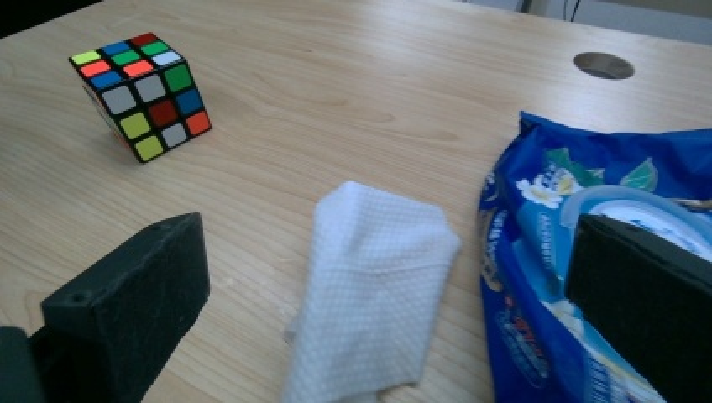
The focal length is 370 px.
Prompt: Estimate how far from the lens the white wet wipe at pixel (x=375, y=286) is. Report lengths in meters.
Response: 0.17 meters

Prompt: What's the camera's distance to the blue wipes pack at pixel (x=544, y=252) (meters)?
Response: 0.16 meters

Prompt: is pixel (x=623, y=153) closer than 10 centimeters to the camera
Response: no

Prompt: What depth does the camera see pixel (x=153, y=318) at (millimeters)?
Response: 68 millimeters

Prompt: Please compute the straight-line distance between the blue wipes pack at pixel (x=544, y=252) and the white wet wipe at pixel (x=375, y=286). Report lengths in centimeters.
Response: 8 centimeters

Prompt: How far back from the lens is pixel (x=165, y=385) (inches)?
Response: 6 inches

